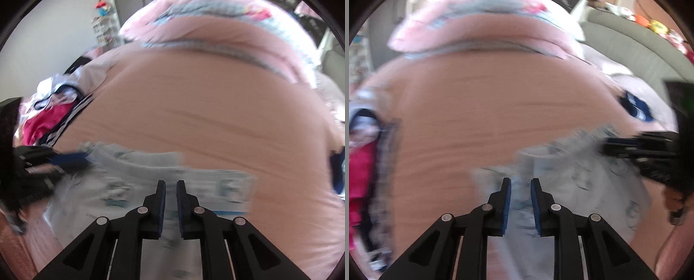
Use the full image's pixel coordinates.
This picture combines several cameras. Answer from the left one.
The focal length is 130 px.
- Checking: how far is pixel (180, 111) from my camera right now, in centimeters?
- around 23.0 centimeters
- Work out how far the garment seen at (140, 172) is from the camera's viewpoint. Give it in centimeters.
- around 15.0 centimeters
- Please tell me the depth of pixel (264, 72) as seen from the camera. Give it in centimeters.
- around 34.0 centimeters
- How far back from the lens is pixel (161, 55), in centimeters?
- around 45.9 centimeters
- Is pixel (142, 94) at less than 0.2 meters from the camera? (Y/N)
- N
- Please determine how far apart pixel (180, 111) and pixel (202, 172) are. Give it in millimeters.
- around 126 millimeters
